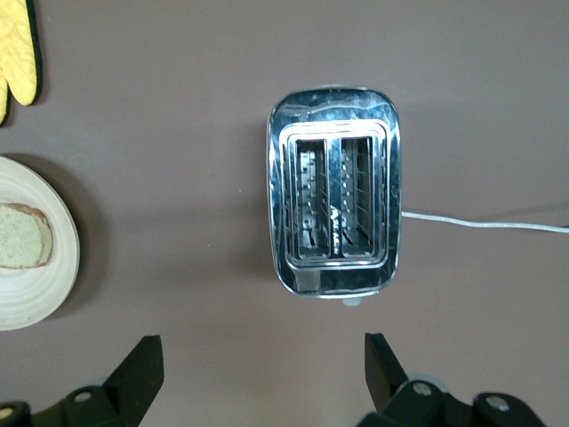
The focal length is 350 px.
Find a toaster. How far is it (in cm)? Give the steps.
Pixel: (334, 192)
Opposite edges: (330, 87), (345, 301)
Size in the image = √((345 − 330)² + (301 − 87)²) = 215 px
Physical size ≈ 25.2 cm
Depth = focal length × physical size / size in the image = 350 × 25.2 / 215 = 41.0 cm
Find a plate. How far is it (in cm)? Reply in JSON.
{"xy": [53, 286], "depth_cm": 58.4}
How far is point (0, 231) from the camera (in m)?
0.577
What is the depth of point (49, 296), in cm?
58.7
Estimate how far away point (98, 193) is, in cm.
58.8
